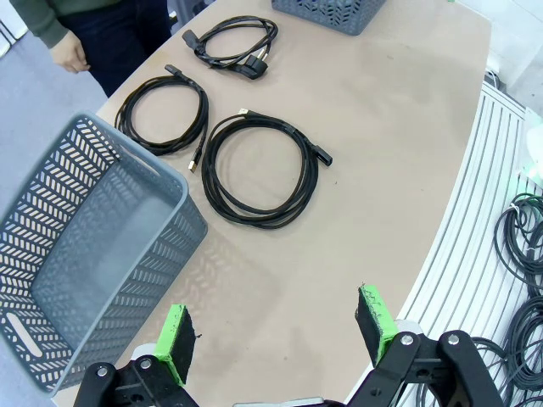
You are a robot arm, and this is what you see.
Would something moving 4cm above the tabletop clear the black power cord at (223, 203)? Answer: Yes.
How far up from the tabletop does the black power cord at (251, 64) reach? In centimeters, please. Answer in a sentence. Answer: Its top is 3.5cm up.
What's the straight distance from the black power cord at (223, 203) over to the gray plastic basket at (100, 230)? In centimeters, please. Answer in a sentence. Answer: It's about 19.9cm.
